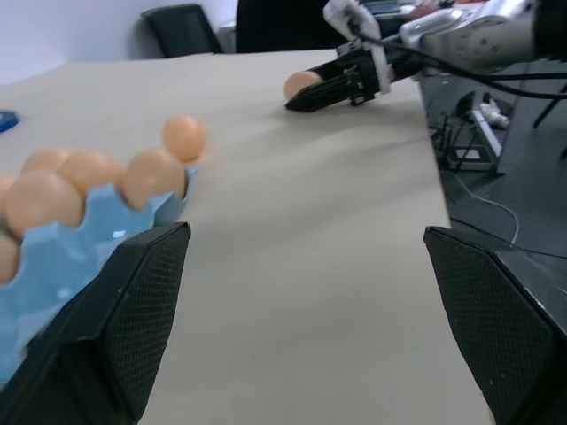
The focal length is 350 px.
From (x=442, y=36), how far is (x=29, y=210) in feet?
1.264

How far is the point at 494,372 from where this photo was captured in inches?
2.73

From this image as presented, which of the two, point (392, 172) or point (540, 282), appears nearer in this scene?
point (540, 282)

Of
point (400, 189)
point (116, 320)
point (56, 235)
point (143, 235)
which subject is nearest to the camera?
point (116, 320)

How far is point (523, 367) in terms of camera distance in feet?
0.203

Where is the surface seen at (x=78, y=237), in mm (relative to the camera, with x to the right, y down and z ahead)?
(-126, 15, 214)

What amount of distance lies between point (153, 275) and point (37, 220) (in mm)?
180

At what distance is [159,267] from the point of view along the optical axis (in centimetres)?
7.8

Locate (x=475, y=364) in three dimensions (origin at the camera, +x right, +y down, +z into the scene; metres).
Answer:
(0.042, 0.033, 0.076)

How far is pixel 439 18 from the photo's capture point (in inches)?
13.97

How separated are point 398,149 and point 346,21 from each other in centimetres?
15.7

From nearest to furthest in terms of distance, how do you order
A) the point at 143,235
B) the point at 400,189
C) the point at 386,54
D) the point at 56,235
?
the point at 143,235 → the point at 56,235 → the point at 400,189 → the point at 386,54

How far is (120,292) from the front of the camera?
0.063 meters

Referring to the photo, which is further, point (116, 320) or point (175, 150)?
point (175, 150)

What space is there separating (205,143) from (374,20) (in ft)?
0.755

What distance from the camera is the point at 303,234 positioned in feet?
0.767

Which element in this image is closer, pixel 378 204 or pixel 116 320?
pixel 116 320

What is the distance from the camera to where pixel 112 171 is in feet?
0.868

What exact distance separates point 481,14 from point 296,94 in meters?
0.200

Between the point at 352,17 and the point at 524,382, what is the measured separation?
38.8 centimetres

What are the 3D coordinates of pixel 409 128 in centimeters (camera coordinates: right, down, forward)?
(13.1, -8.8, 36.2)

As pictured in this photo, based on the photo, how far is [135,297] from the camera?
6.6 centimetres

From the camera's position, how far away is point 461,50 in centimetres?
34.7
